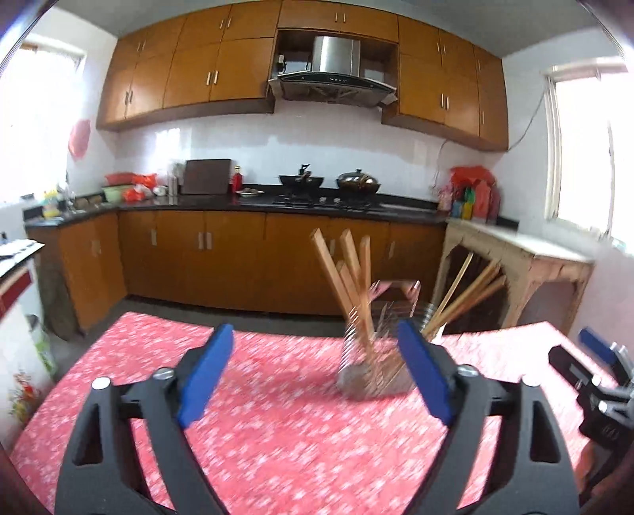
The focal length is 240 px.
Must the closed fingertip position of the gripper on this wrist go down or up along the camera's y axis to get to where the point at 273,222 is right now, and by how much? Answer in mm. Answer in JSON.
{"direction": "up", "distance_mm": 241}

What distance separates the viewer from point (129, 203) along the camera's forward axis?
1421 millimetres

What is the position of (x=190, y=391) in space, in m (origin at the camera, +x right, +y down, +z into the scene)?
(-0.043, 0.046, 0.066)

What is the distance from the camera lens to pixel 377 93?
1359 millimetres

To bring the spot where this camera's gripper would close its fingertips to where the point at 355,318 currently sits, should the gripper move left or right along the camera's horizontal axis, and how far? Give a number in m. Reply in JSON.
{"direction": "right", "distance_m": 0.049}

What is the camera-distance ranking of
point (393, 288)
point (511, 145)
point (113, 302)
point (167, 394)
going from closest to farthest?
1. point (167, 394)
2. point (393, 288)
3. point (113, 302)
4. point (511, 145)

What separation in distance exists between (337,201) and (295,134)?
2.289ft

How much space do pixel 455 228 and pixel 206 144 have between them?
6.437 ft

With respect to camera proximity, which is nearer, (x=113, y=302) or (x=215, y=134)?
(x=113, y=302)

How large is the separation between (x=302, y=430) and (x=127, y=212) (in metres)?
1.755

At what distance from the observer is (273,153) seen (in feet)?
5.891

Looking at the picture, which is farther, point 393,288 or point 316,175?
point 316,175

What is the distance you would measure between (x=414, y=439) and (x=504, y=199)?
2.181 meters

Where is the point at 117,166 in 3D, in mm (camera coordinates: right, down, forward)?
(-1976, -908, 1698)

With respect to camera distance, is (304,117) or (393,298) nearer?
(393,298)

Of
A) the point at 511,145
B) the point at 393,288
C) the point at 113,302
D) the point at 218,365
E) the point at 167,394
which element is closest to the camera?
the point at 167,394

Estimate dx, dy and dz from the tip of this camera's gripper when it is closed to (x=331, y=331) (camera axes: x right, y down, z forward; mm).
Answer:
(94, 439, 1392)

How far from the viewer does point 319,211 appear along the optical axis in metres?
1.395

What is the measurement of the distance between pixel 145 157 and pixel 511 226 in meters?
3.259

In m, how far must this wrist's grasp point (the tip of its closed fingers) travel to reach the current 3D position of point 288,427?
0.239

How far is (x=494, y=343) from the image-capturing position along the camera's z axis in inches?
17.94

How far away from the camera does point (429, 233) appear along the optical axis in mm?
1465

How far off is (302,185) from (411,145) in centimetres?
106.8

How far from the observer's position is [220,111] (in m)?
1.550

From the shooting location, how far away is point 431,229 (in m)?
1.457

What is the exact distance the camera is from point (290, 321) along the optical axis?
159.1 centimetres

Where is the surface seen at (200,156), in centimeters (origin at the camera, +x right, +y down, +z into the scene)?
(-96.9, -84.8, 176.0)
